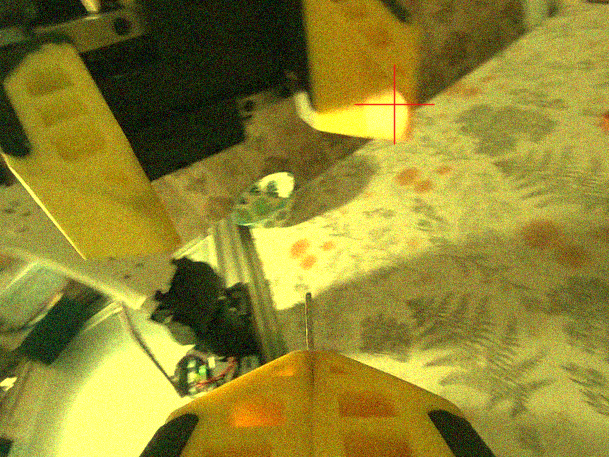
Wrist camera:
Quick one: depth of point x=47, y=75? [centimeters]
9.9 centimeters.

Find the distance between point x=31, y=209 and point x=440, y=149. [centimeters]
53.8 centimeters.

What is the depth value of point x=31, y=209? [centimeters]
37.4 centimeters.

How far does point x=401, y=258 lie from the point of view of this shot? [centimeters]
47.7 centimeters.

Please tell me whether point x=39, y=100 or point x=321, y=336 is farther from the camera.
Point x=321, y=336.

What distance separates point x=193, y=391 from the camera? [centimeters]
50.4 centimeters.

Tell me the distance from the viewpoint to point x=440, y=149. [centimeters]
57.7 centimeters.

